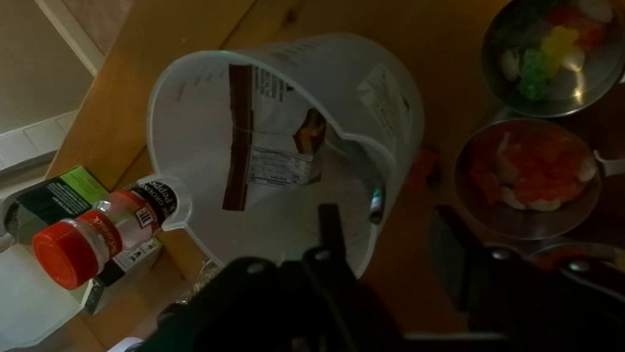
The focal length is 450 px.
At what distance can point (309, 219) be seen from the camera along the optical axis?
0.285m

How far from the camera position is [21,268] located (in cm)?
47.7

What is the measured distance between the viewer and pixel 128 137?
462 millimetres

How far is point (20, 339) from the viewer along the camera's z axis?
439 mm

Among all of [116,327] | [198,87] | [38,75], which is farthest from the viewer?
[38,75]

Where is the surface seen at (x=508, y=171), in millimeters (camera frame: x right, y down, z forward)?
(115, -2, 269)

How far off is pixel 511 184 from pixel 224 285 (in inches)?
8.43

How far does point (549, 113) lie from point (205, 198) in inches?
7.57

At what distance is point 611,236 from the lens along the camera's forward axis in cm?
26.2

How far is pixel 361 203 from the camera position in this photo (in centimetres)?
28.0

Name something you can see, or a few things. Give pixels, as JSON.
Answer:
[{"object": "fork", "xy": [377, 203]}]

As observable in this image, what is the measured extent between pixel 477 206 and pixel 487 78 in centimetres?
7.8

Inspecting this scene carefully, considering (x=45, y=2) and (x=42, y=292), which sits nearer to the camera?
(x=42, y=292)

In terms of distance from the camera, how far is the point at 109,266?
455mm

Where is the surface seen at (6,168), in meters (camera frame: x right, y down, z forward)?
(-0.872, -0.022, 1.280)

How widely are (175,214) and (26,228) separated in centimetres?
29.9

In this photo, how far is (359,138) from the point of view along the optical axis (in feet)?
0.590

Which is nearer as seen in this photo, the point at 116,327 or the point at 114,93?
the point at 114,93
